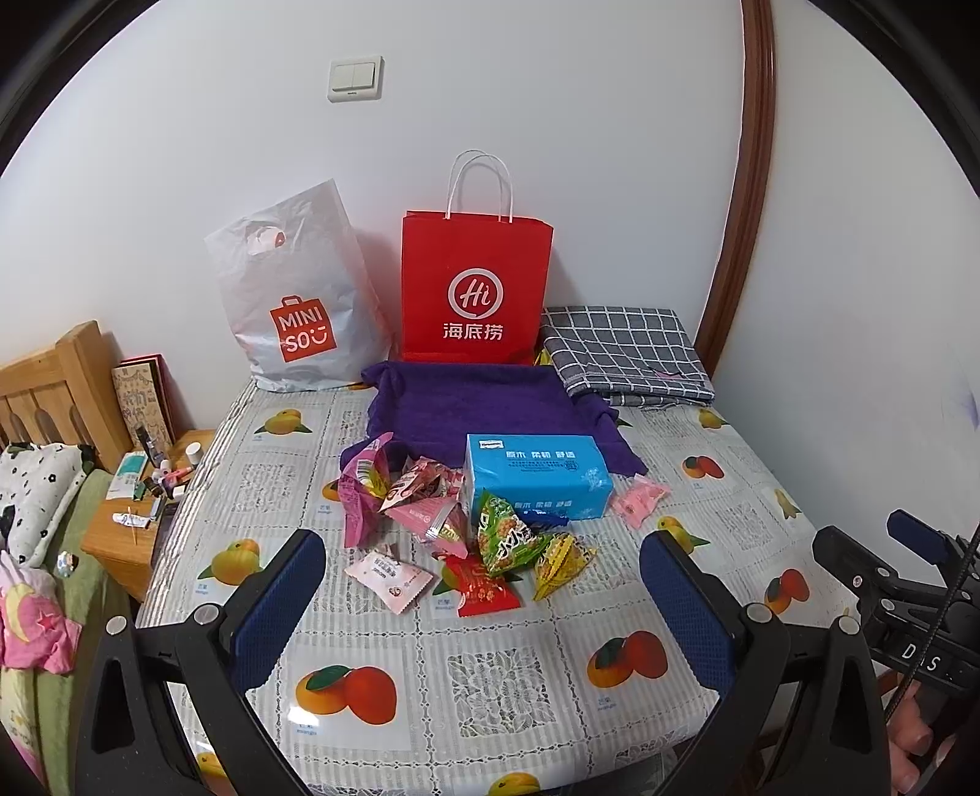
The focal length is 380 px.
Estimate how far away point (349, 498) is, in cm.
35.4
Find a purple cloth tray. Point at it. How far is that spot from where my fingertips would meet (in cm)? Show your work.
Where the fingertips would meet: at (482, 523), depth ≈ 13.1 cm
Purple cloth tray: at (483, 404), depth ≈ 58.8 cm
Forward = object depth − fingertip depth = 58.8 − 13.1 = 45.7 cm
Right of the fingertips ≈ 0.1 cm
Down from the fingertips ≈ -6.7 cm
Distance = √(forward² + right² + down²) = √(45.7² + 0.1² + (-6.7)²) = 46.2 cm
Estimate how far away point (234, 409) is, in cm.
52.2
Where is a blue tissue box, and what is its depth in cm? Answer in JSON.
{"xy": [536, 478], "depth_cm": 38.7}
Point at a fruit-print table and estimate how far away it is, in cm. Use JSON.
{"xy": [509, 679], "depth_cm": 26.4}
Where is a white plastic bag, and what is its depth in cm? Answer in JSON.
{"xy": [301, 319], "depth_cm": 50.7}
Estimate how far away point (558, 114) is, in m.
0.483
